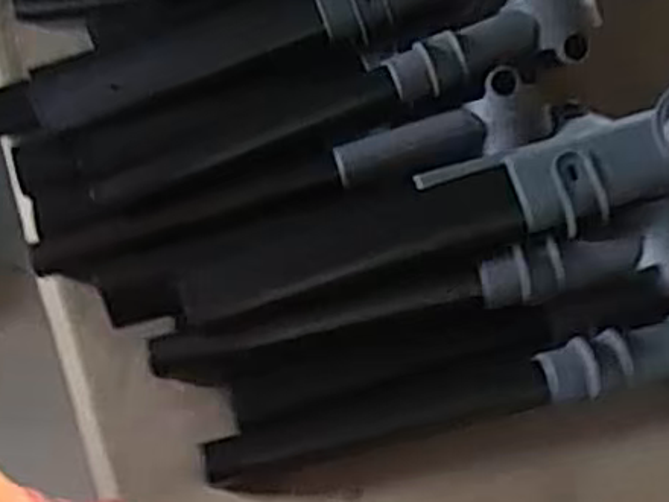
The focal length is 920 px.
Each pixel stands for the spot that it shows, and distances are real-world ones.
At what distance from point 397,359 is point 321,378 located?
0.054 metres

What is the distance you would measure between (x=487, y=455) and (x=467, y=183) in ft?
0.605

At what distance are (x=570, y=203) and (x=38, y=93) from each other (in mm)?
429

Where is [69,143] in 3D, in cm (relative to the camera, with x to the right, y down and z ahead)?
(-20.7, -8.4, 72.6)

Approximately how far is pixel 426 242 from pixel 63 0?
444 millimetres

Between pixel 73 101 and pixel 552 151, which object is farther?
pixel 73 101

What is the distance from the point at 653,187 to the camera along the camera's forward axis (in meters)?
0.616

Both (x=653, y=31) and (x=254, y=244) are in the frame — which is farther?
(x=653, y=31)

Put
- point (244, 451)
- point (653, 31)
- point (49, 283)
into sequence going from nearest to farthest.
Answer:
point (244, 451) → point (49, 283) → point (653, 31)

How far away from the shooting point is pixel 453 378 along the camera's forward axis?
0.638 m

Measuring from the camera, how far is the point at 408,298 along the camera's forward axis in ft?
2.045

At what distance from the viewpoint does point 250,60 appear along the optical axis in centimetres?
71.8

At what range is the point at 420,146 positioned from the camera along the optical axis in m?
0.671

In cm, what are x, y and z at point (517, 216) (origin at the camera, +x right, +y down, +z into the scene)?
(12.1, -2.3, 60.6)

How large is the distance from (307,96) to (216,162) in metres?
0.085

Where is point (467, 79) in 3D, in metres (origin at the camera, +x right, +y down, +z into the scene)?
(0.098, -0.126, 0.675)

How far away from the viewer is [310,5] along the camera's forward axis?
0.714 m

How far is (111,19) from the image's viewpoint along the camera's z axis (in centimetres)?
81.9

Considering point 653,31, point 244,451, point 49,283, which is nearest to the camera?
point 244,451

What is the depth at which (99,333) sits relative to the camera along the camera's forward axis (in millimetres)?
685

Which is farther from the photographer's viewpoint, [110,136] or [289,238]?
[110,136]

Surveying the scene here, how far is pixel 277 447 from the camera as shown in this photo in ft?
1.950

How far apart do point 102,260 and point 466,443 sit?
286 mm
